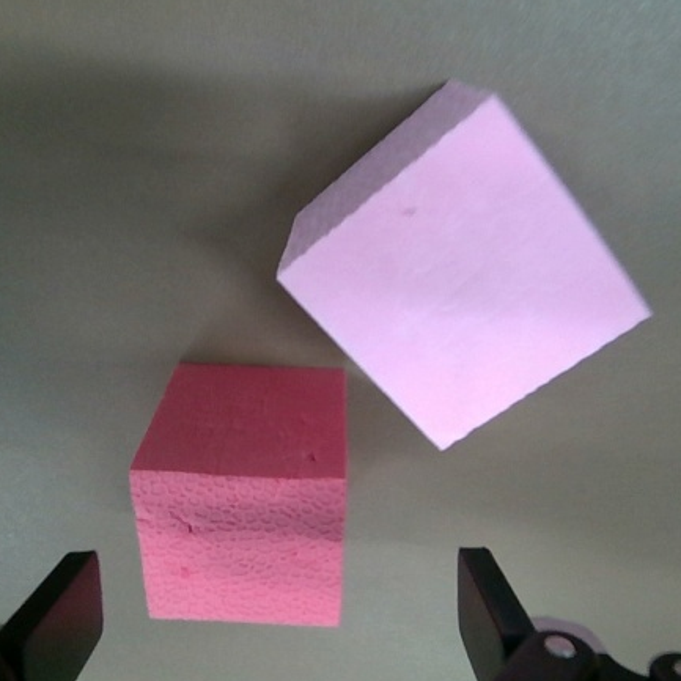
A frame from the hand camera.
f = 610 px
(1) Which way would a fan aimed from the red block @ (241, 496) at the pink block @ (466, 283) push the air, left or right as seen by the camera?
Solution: right
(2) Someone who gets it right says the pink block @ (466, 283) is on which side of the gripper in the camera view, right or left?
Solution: right
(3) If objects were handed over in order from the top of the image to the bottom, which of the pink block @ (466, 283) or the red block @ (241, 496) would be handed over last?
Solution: the red block
